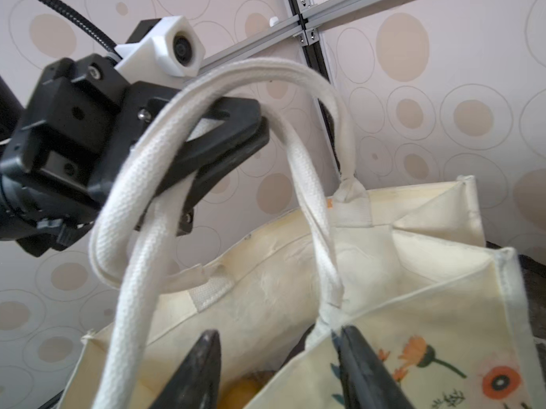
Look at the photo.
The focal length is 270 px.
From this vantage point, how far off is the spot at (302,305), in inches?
11.9 in
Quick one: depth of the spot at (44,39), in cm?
41.3 cm
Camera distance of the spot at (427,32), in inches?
15.1 in
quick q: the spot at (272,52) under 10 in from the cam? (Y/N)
N
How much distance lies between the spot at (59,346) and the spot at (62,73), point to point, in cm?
64.6 cm
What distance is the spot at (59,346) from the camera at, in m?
0.571 m
